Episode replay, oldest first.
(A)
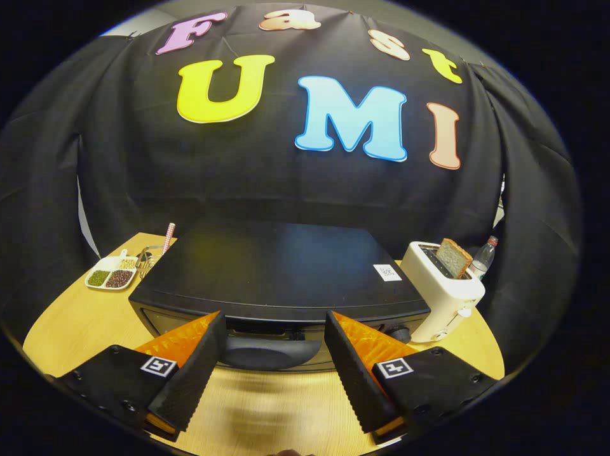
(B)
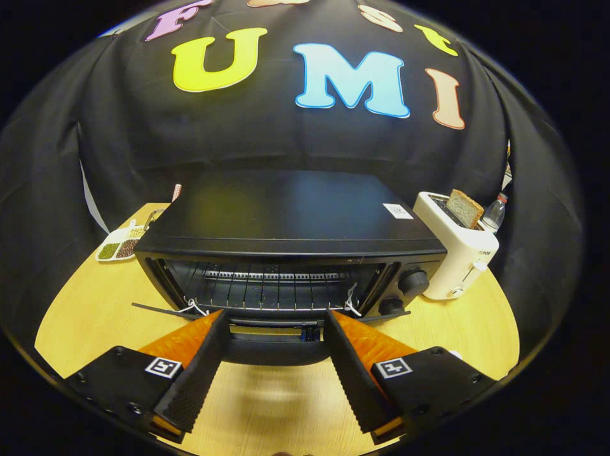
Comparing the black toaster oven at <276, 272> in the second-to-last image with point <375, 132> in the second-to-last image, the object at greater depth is point <375, 132> in the second-to-last image.
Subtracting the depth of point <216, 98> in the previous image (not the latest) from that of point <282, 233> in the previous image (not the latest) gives -12.0 centimeters.
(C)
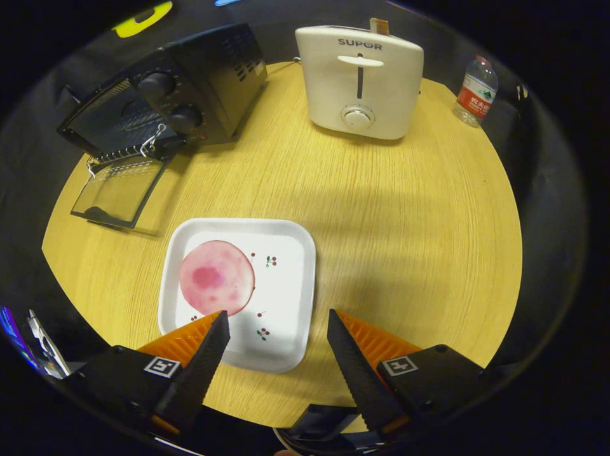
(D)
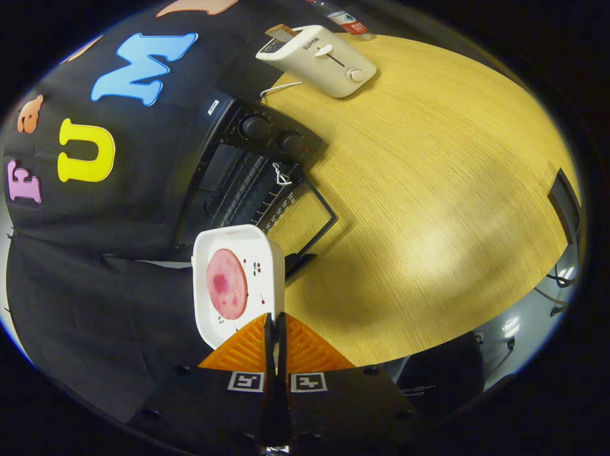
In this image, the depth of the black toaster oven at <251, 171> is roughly 34.8 centimeters.
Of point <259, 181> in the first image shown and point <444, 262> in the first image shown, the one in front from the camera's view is point <444, 262> in the first image shown.
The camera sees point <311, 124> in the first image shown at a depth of 51.2 centimeters.
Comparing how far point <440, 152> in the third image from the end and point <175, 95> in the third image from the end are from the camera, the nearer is point <175, 95> in the third image from the end.
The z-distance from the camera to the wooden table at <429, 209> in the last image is 21.5 centimeters.
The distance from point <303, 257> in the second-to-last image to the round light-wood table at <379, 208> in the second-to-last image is 9.1 centimeters.
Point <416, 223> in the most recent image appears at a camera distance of 22.6 centimeters.
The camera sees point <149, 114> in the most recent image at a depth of 41.7 centimeters.
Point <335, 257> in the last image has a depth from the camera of 31.1 centimeters.
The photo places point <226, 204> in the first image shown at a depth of 57.2 centimeters.
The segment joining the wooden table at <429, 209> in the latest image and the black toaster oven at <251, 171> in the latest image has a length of 29.5 centimeters.
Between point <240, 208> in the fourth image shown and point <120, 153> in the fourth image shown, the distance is 60.2 centimeters.
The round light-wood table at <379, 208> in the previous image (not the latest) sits 19.2 centimeters from the camera.
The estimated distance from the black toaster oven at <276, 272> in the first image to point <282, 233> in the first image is 11.3 centimeters.
